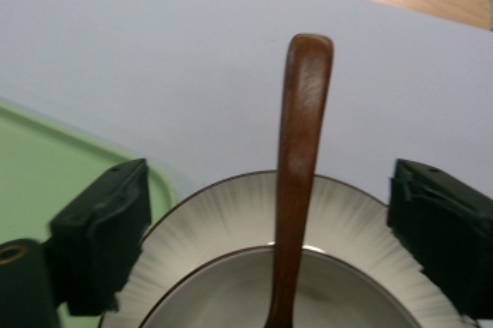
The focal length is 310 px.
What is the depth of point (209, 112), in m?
0.234
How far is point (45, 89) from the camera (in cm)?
23.9
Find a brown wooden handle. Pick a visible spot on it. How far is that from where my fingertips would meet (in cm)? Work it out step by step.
Where the fingertips would meet: at (266, 176), depth ≈ 11.2 cm
Brown wooden handle: at (310, 48), depth ≈ 9.9 cm
Ahead = object depth - fingertip depth = 9.9 - 11.2 = -1.3 cm
Right of the fingertips ≈ 1.3 cm
Down from the fingertips ≈ -4.2 cm
Distance = √(ahead² + right² + down²) = √((-1.3)² + 1.3² + (-4.2)²) = 4.6 cm
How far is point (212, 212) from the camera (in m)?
0.179
